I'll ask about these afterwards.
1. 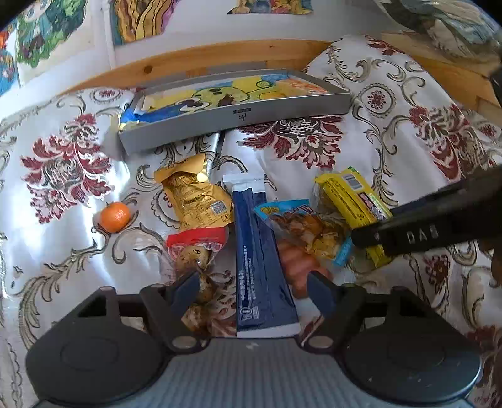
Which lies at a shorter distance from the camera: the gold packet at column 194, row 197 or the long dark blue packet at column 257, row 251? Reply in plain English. Between the gold packet at column 194, row 197 and the long dark blue packet at column 257, row 251, the lens is nearest to the long dark blue packet.
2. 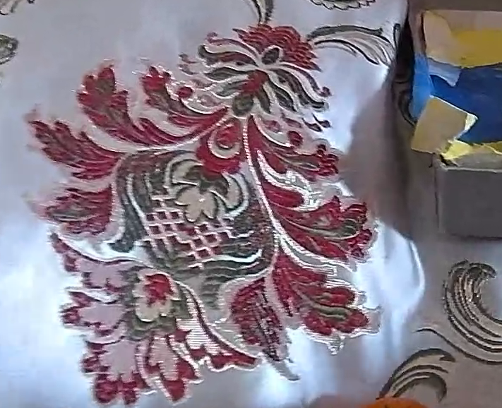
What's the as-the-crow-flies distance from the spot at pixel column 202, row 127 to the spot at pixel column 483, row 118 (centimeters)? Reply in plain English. The distance of the spot at pixel column 202, row 127 from the spot at pixel column 483, row 118 is about 15.0 centimetres.
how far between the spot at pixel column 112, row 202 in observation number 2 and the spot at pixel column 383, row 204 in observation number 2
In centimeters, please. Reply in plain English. Measured point to point, the spot at pixel column 112, row 202 in observation number 2 and the spot at pixel column 383, row 204 in observation number 2 are 11.6 centimetres apart.
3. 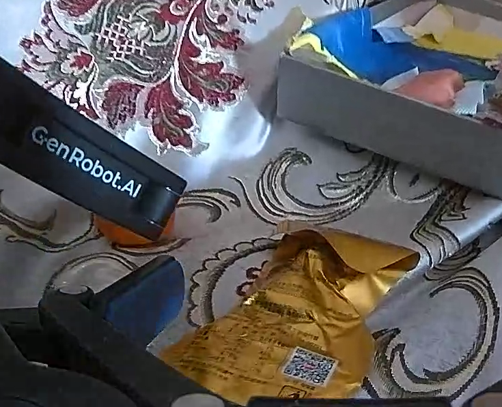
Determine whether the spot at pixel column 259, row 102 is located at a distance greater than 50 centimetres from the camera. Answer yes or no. no
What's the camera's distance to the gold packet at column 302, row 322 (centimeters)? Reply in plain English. The z-distance from the camera to the gold packet at column 302, row 322 is 15.9 centimetres.
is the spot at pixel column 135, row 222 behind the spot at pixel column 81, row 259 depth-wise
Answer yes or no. no
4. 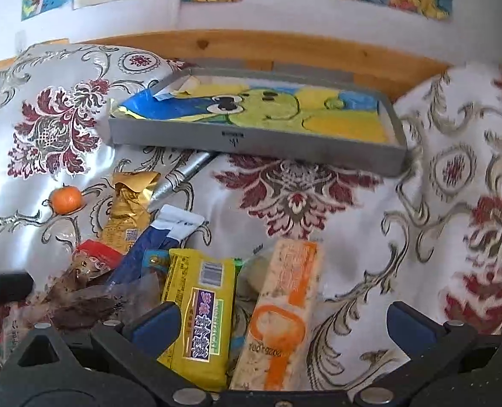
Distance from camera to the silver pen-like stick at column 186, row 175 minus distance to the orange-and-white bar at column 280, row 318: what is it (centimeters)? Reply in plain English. Depth-wise, the silver pen-like stick at column 186, row 175 exceeds the orange-and-white bar at column 280, row 318 by 16.5 centimetres.
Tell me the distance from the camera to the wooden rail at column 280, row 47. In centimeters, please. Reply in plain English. In camera coordinates, the wooden rail at column 280, row 47 has a depth of 50.4 centimetres.
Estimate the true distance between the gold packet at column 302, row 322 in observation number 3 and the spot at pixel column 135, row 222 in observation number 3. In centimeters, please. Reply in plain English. The 3D distance between the gold packet at column 302, row 322 in observation number 3 and the spot at pixel column 135, row 222 in observation number 3 comes to 6.1 centimetres.
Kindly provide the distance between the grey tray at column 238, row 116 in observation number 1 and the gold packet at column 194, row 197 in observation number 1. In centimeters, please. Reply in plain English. The real-world distance between the grey tray at column 238, row 116 in observation number 1 and the gold packet at column 194, row 197 in observation number 1 is approximately 13.6 centimetres.
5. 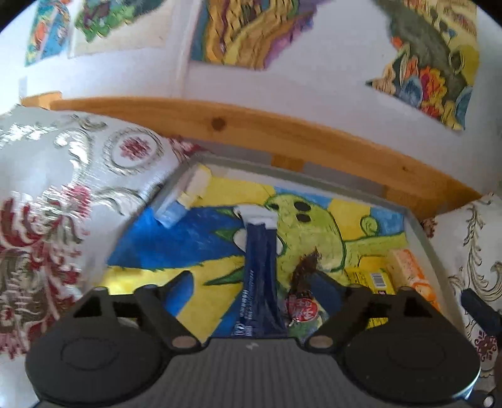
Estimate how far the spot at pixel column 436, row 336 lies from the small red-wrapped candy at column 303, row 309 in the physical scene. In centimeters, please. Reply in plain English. Between the small red-wrapped candy at column 303, row 309 and the spot at pixel column 436, row 336, the distance is 14.6 centimetres.
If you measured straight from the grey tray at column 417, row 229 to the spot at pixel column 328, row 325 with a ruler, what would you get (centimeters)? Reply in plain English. Between the grey tray at column 417, row 229 and the spot at pixel column 328, row 325, the distance is 31.9 centimetres.
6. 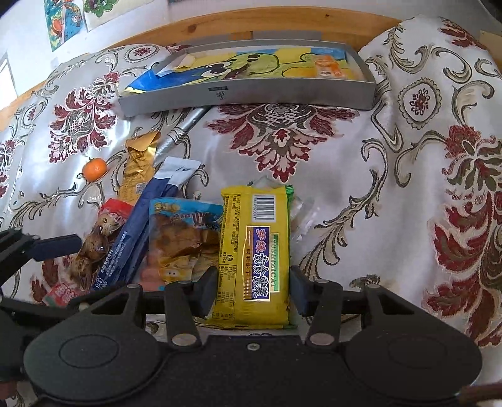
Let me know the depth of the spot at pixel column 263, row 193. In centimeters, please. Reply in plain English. The spot at pixel column 263, row 193 sits 16.2 centimetres from the camera.
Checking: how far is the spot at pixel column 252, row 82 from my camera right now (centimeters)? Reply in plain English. Looking through the camera, the spot at pixel column 252, row 82 is about 23.4 centimetres away.
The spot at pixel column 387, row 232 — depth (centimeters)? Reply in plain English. Along the camera's viewing axis, the spot at pixel column 387, row 232 is 16.1 centimetres out.
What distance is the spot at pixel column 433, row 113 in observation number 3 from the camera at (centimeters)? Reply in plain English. Along the camera's viewing axis, the spot at pixel column 433, row 113 in observation number 3 is 21.4 centimetres out.
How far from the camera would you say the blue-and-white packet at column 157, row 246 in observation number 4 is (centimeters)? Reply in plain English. The scene depth at the blue-and-white packet at column 157, row 246 in observation number 4 is 25.7 centimetres.
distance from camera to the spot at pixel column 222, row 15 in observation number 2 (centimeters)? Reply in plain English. The spot at pixel column 222, row 15 in observation number 2 lies at roughly 27.0 centimetres from the camera.
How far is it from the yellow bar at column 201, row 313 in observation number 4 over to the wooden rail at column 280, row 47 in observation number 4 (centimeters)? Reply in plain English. Measured point to point, the yellow bar at column 201, row 313 in observation number 4 and the wooden rail at column 280, row 47 in observation number 4 are 46.3 centimetres apart.
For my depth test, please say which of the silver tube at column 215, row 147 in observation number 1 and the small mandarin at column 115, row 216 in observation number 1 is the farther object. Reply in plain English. Checking the silver tube at column 215, row 147 in observation number 1 against the small mandarin at column 115, row 216 in observation number 1, the farther from the camera turns out to be the silver tube.
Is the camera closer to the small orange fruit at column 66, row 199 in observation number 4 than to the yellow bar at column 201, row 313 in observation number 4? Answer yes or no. no
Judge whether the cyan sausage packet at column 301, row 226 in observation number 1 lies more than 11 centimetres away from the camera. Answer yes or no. yes
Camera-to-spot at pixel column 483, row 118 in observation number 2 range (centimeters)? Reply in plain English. In camera coordinates, the spot at pixel column 483, row 118 in observation number 2 has a depth of 26.3 centimetres.
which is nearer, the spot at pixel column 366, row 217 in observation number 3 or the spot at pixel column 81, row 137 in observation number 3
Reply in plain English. Depth-wise, of the spot at pixel column 366, row 217 in observation number 3 and the spot at pixel column 81, row 137 in observation number 3, the nearer is the spot at pixel column 81, row 137 in observation number 3.
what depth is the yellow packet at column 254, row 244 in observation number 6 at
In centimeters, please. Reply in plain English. The distance between the camera and the yellow packet at column 254, row 244 in observation number 6 comes out to 14.4 centimetres.
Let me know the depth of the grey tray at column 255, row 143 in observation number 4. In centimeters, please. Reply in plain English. Measured from the camera, the grey tray at column 255, row 143 in observation number 4 is 33.4 centimetres away.
